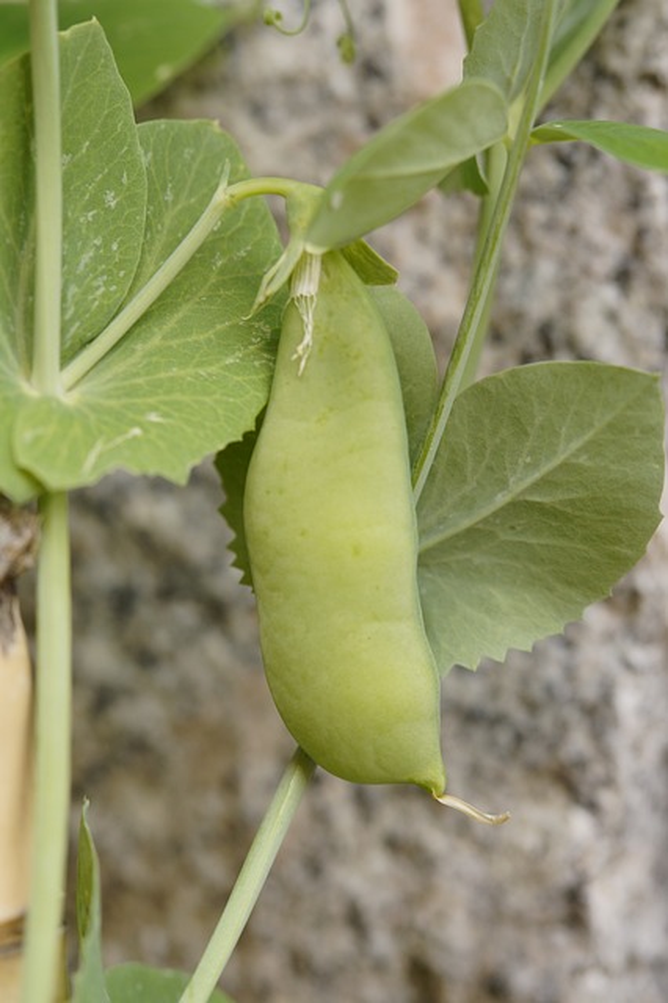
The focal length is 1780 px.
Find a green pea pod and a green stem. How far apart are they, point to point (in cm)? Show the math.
Green pea pod: pixel (344, 544), depth ≈ 23.8 cm
Green stem: pixel (171, 268), depth ≈ 25.2 cm
Difference across the image ≈ 4.6 cm
Depth difference = 25.2 - 23.8 = 1.4 cm
Straight-line distance = sqrt(difference across the image^2 + depth difference^2) = sqrt(4.6^2 + 1.4^2) = 4.8 cm
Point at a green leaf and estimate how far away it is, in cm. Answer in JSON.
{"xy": [174, 339], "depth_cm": 25.7}
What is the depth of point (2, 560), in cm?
24.6
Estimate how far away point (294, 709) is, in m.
0.245
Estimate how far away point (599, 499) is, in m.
0.260
